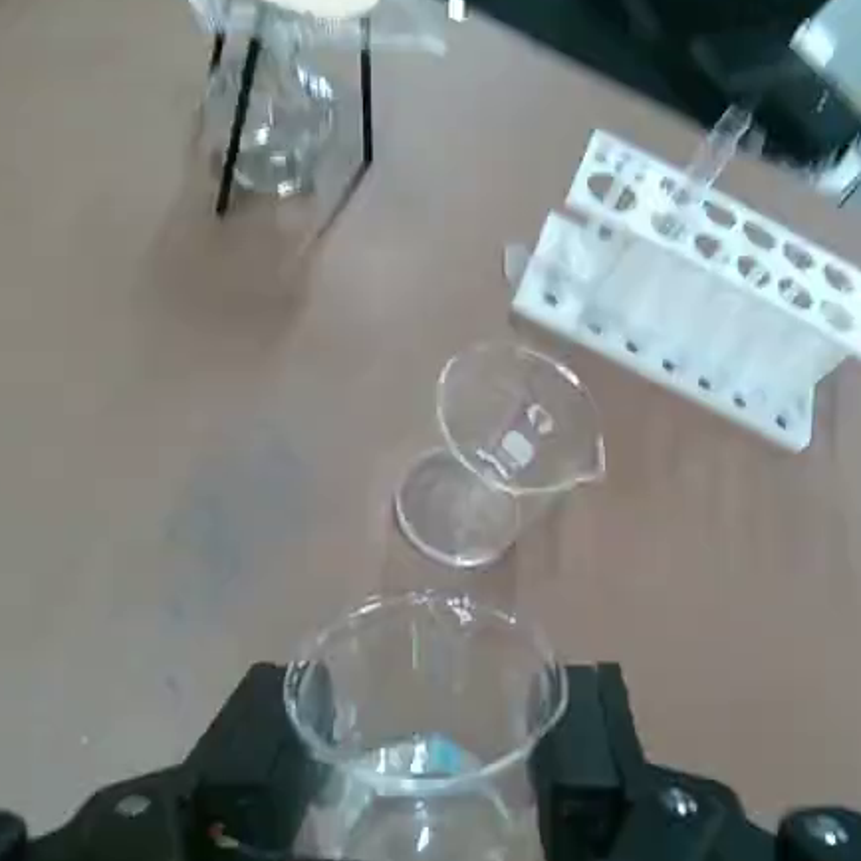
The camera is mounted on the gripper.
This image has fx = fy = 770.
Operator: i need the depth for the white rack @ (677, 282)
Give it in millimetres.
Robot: 459 millimetres
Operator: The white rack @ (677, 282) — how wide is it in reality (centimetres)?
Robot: 12.0 centimetres
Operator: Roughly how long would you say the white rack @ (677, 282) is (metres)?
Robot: 0.221 metres
